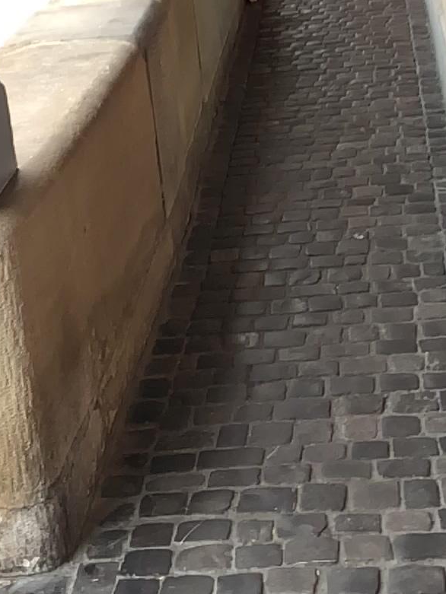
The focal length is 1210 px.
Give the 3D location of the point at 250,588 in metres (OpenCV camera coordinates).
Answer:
(0.06, 0.54, 2.40)

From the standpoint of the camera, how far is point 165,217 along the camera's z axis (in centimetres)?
373

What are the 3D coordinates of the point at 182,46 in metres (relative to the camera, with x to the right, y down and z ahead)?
(-0.14, -0.86, 4.14)

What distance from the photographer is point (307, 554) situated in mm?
2466

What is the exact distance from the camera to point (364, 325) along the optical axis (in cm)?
329

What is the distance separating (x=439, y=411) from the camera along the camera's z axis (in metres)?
2.87

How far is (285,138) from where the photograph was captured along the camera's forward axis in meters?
4.71

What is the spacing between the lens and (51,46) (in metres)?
3.26

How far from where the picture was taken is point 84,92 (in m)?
2.87

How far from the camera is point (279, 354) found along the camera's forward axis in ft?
10.5

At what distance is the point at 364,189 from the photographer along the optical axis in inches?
164
